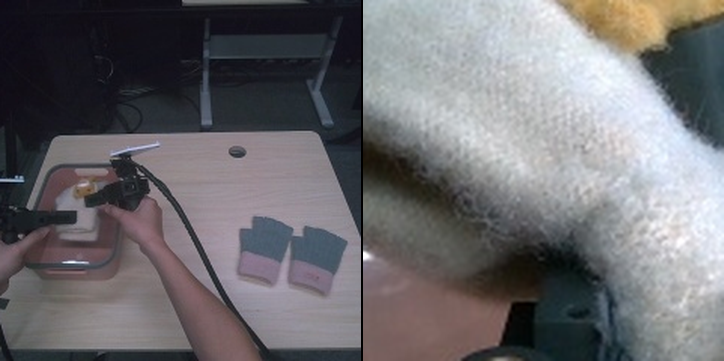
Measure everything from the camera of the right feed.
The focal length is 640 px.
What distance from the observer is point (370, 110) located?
86mm

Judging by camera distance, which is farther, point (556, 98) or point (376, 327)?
point (376, 327)

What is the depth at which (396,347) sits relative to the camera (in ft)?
0.735

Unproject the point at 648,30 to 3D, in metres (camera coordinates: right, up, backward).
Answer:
(0.020, 0.028, -0.120)

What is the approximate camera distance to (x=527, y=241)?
3.60 inches

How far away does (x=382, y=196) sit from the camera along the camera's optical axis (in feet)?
0.302

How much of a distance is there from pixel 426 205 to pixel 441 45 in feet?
0.072

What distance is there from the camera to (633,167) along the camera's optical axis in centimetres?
8.5

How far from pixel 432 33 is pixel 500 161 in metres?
0.019

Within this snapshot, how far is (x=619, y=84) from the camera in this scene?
8.9cm

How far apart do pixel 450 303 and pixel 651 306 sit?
0.170 metres

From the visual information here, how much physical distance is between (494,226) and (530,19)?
0.036m

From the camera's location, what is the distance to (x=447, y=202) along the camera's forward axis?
92 mm

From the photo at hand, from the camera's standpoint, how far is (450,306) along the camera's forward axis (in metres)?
0.241

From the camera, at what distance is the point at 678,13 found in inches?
4.91

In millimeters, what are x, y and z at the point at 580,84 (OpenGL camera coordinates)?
(5, 13, -86)

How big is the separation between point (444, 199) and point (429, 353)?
15.0 centimetres

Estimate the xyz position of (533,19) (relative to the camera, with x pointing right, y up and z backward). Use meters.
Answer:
(-0.001, 0.026, -0.107)

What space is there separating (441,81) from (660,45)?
0.052 metres

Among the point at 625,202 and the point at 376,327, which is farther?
the point at 376,327
